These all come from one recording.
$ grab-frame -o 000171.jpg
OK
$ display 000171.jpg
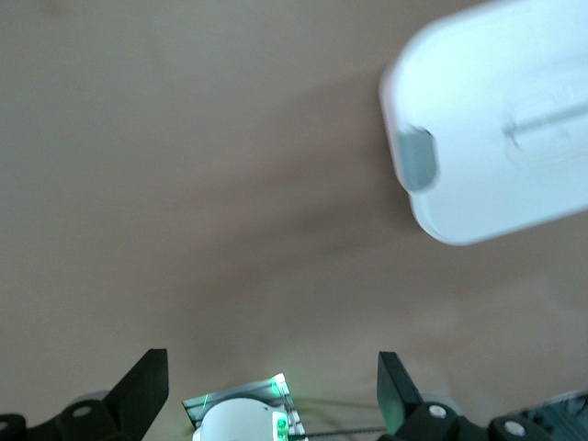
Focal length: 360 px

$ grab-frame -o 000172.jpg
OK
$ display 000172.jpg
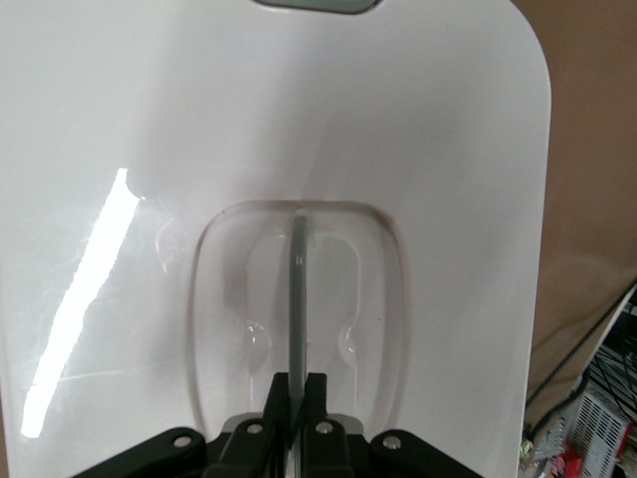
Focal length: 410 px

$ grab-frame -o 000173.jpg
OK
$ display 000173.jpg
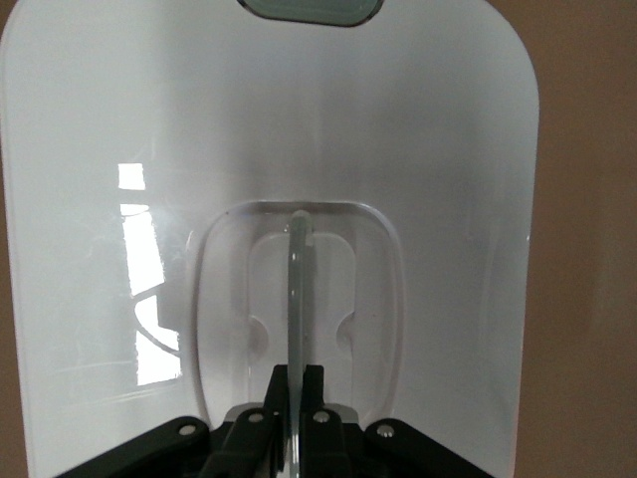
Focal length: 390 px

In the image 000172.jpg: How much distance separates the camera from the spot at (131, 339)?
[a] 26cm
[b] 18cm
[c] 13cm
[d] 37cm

[b]

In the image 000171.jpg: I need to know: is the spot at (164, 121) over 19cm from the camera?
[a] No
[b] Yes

[b]

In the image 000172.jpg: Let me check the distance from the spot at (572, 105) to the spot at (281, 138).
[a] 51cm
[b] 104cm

[a]

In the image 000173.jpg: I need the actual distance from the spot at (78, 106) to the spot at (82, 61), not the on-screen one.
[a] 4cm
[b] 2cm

[b]

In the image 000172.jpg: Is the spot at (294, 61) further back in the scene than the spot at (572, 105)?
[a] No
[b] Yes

[a]

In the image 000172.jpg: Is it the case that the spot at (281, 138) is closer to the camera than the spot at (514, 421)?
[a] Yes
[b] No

[a]

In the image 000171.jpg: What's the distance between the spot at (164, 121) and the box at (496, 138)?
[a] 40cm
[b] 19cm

[a]

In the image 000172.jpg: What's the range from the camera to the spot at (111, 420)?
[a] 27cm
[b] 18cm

[b]

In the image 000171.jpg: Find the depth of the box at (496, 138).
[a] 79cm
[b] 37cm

[b]

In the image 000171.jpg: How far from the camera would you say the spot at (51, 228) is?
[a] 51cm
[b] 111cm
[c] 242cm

[a]

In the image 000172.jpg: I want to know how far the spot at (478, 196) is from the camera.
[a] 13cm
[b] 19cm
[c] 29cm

[b]

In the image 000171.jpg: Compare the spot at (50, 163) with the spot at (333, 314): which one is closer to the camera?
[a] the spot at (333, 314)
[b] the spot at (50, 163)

[b]

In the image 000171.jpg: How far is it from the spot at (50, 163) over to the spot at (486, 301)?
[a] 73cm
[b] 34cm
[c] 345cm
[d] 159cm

[a]

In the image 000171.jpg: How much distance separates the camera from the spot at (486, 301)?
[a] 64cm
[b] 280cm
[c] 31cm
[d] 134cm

[a]

